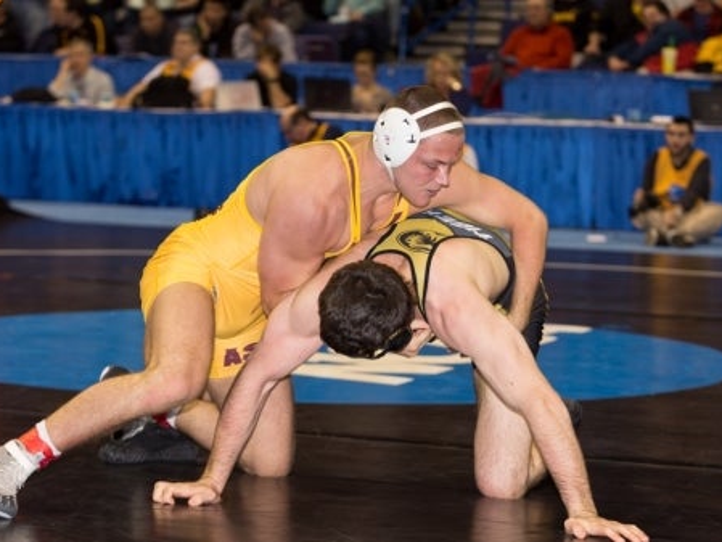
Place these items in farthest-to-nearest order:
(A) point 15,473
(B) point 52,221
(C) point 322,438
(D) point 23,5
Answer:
1. (D) point 23,5
2. (B) point 52,221
3. (C) point 322,438
4. (A) point 15,473

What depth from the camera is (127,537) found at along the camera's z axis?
545cm

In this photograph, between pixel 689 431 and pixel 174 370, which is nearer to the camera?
pixel 174 370

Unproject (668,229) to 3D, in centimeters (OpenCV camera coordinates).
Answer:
(216, -29, 1386)

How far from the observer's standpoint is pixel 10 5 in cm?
1911

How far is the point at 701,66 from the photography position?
621 inches

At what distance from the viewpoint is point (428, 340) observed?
18.4 ft

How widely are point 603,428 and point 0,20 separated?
12300mm

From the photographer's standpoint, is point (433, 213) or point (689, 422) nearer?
point (433, 213)

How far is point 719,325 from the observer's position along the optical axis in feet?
32.9

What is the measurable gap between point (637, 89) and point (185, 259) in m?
9.50

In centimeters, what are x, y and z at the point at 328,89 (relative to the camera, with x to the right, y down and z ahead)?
(-25, -141, 1536)

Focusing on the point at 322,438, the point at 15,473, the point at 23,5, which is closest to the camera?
the point at 15,473

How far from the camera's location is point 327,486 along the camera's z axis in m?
6.19

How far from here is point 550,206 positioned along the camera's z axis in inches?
582

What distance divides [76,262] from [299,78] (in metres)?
4.73

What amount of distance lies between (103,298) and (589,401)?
12.0 ft

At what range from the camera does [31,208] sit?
51.7ft

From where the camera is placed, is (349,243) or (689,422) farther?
(689,422)

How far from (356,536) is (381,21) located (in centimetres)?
1340

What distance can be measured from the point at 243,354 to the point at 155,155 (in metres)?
9.43

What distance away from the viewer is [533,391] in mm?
5457

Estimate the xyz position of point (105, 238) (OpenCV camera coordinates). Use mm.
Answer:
(-1757, -221, 13634)
